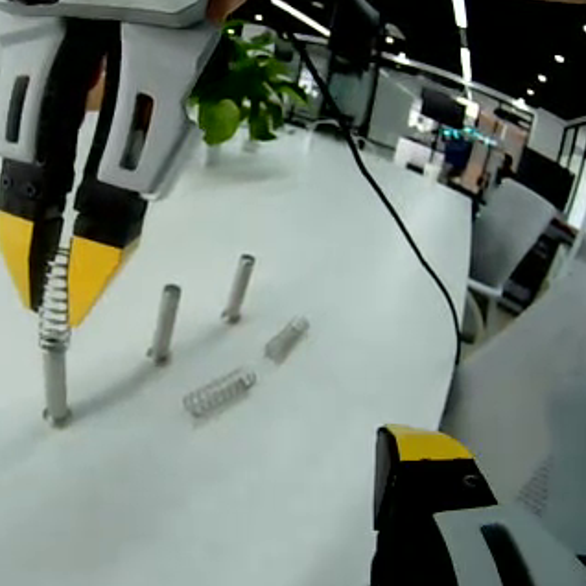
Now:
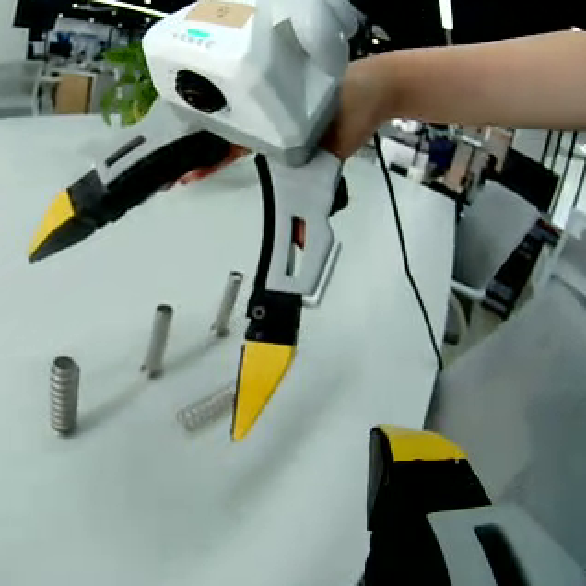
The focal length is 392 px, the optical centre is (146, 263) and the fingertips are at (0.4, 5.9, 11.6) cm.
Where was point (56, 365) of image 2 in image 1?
[45, 349]
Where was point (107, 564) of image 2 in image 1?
[107, 558]
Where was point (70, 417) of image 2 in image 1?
[63, 403]
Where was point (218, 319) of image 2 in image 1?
[229, 305]
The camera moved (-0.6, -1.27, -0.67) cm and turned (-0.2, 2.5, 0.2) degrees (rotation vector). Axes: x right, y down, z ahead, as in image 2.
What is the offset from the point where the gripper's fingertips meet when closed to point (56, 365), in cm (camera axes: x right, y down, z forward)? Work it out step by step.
Match in image 1: (45, 349)
Lens distortion: too large to triangulate
Depth by eye ≈ 19.0 cm
Right of the camera ≈ -4.6 cm
Down from the camera ≈ 5.2 cm
Offset = (right, down, depth) − fingertips = (-4.6, 5.2, 19.0) − (0.4, 5.9, 11.6) = (-5.0, -0.7, 7.4) cm
Would closing now pinch that exact spot? no
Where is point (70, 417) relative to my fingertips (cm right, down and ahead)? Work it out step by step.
Match in image 1: (63, 403)
Lens distortion: too large to triangulate
Depth by eye ≈ 21.0 cm
Right of the camera ≈ -4.3 cm
Down from the camera ≈ 8.9 cm
Offset = (right, down, depth) − fingertips = (-4.3, 8.9, 21.0) − (0.4, 5.9, 11.6) = (-4.7, 3.0, 9.4) cm
Would closing now pinch that exact spot? no
